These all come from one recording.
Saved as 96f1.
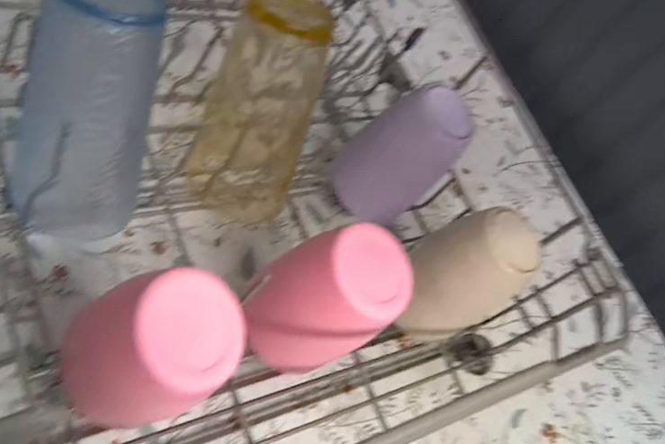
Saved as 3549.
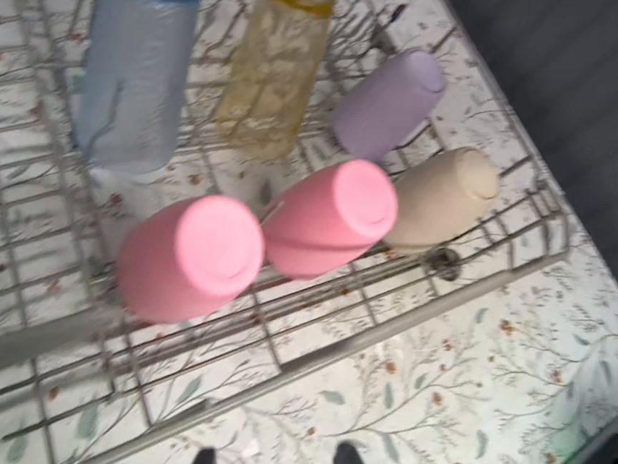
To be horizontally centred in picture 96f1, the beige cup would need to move left.
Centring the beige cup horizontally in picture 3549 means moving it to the left.
